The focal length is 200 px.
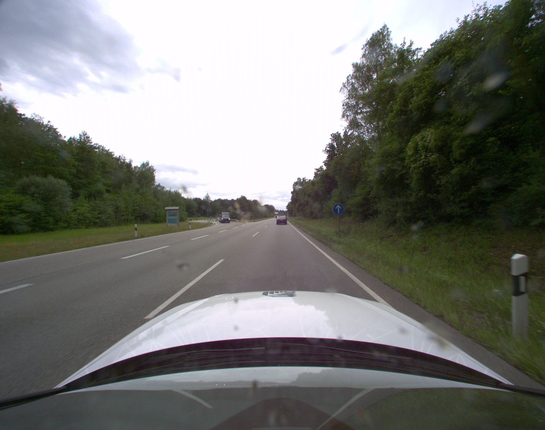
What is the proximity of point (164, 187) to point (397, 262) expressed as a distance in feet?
281

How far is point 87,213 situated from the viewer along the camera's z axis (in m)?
30.3

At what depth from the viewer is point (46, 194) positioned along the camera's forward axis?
2309 centimetres

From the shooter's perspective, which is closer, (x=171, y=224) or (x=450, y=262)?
(x=450, y=262)

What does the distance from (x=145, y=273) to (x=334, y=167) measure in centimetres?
1966

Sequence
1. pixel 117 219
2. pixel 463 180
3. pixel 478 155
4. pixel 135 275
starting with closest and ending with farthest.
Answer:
1. pixel 135 275
2. pixel 478 155
3. pixel 463 180
4. pixel 117 219

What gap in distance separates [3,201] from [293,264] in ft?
93.7

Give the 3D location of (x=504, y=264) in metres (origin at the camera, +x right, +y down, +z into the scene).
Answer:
(6.02, 1.32, 5.37)

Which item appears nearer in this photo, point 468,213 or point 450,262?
point 450,262

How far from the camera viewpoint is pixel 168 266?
243 inches

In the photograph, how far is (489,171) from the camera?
662cm

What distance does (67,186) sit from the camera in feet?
82.1

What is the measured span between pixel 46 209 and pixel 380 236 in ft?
111

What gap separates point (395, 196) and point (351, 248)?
19.5ft

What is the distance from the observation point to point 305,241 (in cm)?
1153

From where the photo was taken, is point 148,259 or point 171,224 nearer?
point 148,259

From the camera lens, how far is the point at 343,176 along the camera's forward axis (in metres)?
21.3

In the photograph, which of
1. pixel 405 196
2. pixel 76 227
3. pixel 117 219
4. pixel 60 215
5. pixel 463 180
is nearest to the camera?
pixel 463 180

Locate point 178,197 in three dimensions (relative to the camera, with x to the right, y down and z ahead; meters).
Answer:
(-34.66, -5.86, 72.15)

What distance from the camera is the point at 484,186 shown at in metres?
6.67

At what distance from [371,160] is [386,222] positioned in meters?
3.94

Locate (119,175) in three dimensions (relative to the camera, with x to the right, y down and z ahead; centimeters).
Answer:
(-3602, -866, 4679)

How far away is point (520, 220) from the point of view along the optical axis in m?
6.29
